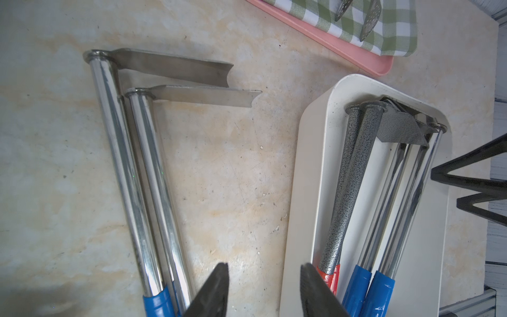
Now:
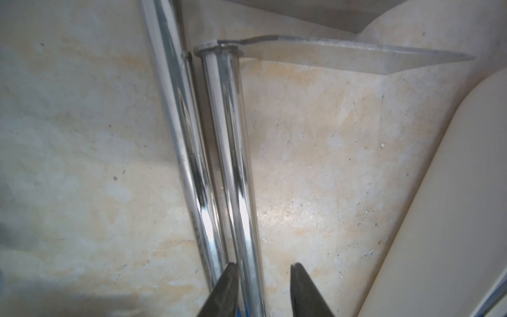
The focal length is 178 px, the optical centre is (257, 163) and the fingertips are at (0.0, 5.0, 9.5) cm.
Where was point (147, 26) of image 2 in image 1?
[97, 83]
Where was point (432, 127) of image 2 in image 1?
[291, 136]
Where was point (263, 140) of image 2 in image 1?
[177, 146]
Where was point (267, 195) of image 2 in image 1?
[185, 185]
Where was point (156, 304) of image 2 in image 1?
[88, 294]
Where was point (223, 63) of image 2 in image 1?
[141, 100]
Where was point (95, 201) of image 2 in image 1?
[45, 195]
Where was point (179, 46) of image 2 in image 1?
[116, 94]
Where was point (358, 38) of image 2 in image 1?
[229, 89]
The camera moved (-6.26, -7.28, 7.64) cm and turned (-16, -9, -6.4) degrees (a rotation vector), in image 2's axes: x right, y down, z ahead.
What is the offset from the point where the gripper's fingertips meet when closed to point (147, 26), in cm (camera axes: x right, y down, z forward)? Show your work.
In image 1: (97, 83)
Lens distortion: small
With the camera's turn undone = (97, 83) rotated by (16, 9, 6.4) degrees = (130, 10)
Parallax in x = 130 - 147 = -17 px
Pixels from centre = 130 - 257 = -127 px
Depth = (focal length * move right - pixels from centre * move ahead) / parallax = (178 * (-6.26) - (-127) * 7.64) / (-17) = (-1114.28 - (-970.28)) / (-17) = -144 / (-17) = 8.5 cm
Right of the camera: about -5.3 cm
Down from the camera: about -6.2 cm
From the fingertips = (right, down, depth) - fingertips = (-5.3, -6.2, 8.5) - (0.0, 5.0, 9.5) = (-5.3, -11.2, -1.0) cm
Between the fingers? no
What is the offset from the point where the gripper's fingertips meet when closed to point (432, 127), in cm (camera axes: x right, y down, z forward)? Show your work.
In image 1: (291, 136)
Lens distortion: small
With the camera's turn undone = (291, 136) rotated by (16, 9, 6.4) degrees = (332, 85)
Parallax in x = 332 - 432 = -100 px
Pixels from centre = 332 - 257 = 75 px
Depth = (focal length * move right - pixels from centre * move ahead) / parallax = (178 * (-6.26) - 75 * 7.64) / (-100) = (-1114.28 - 573) / (-100) = -1687.28 / (-100) = 16.9 cm
Right of the camera: about 16.7 cm
Down from the camera: about -3.2 cm
From the fingertips = (right, down, depth) - fingertips = (16.7, -3.2, 16.9) - (0.0, 5.0, 9.5) = (16.7, -8.2, 7.4) cm
Between the fingers? no
